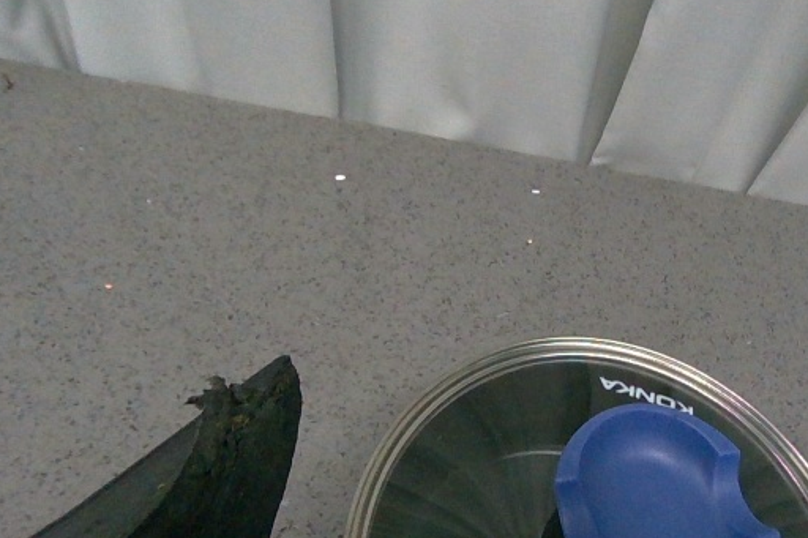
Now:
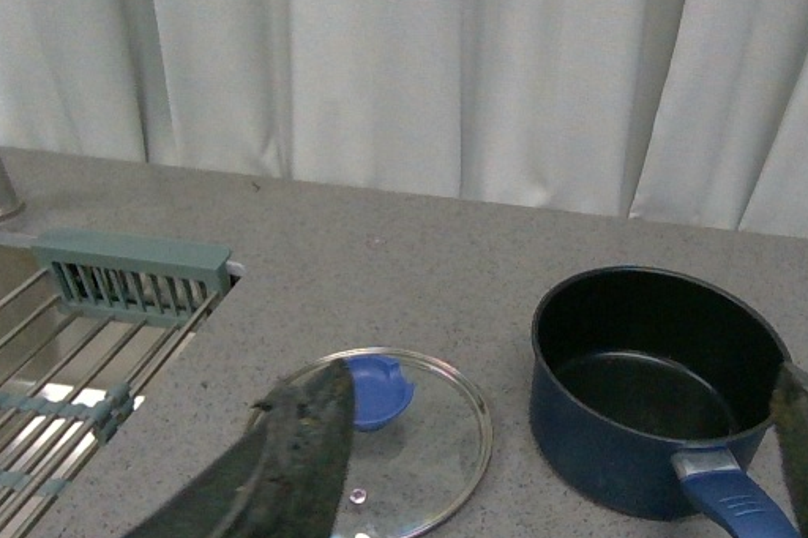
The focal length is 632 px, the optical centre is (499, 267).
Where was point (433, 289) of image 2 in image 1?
[255, 301]
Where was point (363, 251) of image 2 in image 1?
[156, 218]
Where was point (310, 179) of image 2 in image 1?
[101, 72]
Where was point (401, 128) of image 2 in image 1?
[231, 2]
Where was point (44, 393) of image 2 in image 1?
out of view
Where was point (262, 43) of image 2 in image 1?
out of view
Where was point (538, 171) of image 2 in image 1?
[457, 86]
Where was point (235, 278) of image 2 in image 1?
out of view
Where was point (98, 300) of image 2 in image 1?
out of view
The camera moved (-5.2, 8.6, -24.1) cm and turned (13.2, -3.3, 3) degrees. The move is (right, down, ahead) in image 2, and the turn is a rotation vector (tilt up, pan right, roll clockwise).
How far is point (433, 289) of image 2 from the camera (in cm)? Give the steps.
Match in image 1: (255, 301)
Lens distortion: small
With the camera's turn undone = (255, 301) rotated by (-13.2, 3.3, -3) degrees = (293, 462)
Parallax in y = 462 - 289 = 173 px
Pixels from centre = 462 - 267 = 195 px
Depth = (focal length * move down - pixels from centre * move ahead) / parallax = (632 * 8.6 - 195 * (-24.1)) / 173 = (5435.2 - (-4699.5)) / 173 = 10134.7 / 173 = 58.6 cm
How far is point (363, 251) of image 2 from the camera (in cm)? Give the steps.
Match in image 1: (156, 218)
Lens distortion: small
With the camera's turn undone = (156, 218) rotated by (-13.2, 3.3, -3) degrees = (200, 381)
Parallax in x = 200 - 363 = -163 px
Pixels from centre = 200 - 499 = -299 px
Depth = (focal length * move right - pixels from centre * move ahead) / parallax = (632 * (-5.2) - (-299) * (-24.1)) / (-163) = (-3286.4 - 7205.9) / (-163) = -10492.3 / (-163) = 64.4 cm
